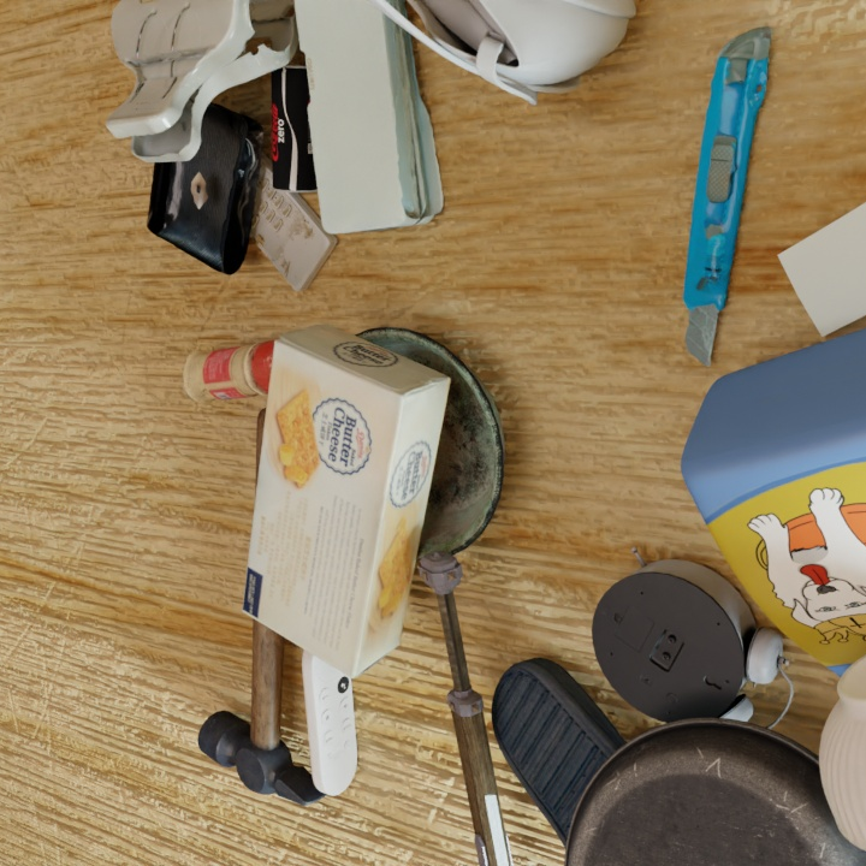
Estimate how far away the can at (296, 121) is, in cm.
73.7
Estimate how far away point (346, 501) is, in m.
0.69
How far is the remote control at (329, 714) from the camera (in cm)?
84.7
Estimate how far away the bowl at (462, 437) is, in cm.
73.6
